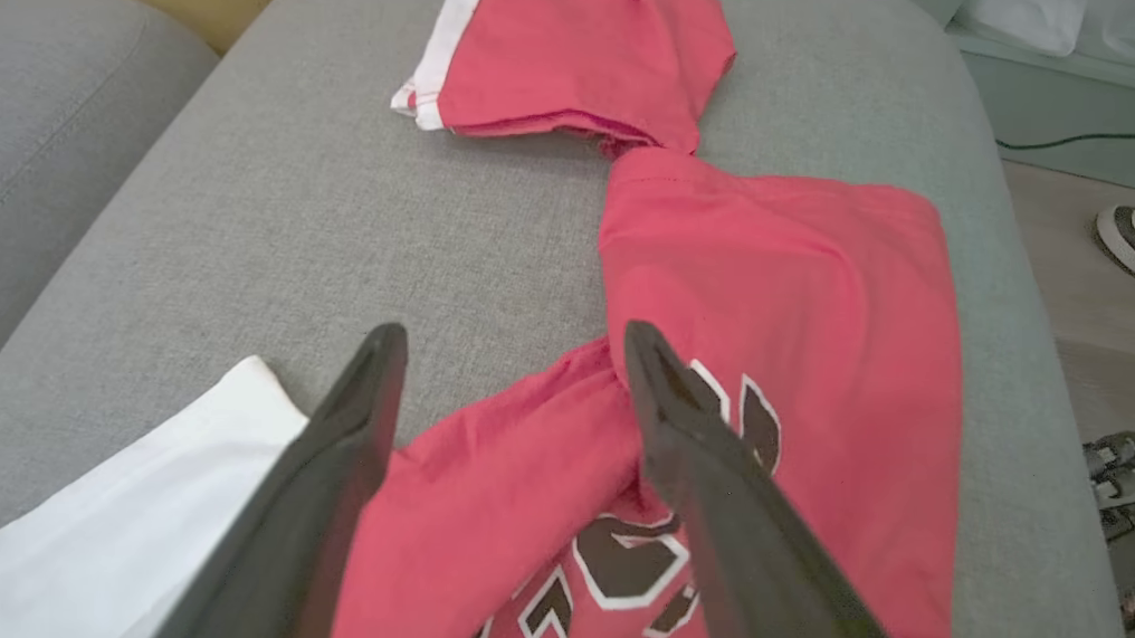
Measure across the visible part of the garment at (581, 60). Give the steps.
Real size ≈ 14.9 cm
Edge pixels: (436, 22), (710, 95)
Size in pixels = √((710 - 436)² + (95 - 22)²) = 284 px
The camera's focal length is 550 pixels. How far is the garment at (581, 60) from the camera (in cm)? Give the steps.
Distance from the camera = focal length × real size / size in pixels = 550 × 14.9 / 284 = 28.9 cm
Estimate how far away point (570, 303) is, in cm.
24.0
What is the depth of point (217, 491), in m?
0.20
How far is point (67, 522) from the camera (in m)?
0.20
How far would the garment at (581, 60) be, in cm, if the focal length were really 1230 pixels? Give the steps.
Distance from the camera = focal length × real size / size in pixels = 1230 × 14.9 / 284 = 64.5 cm
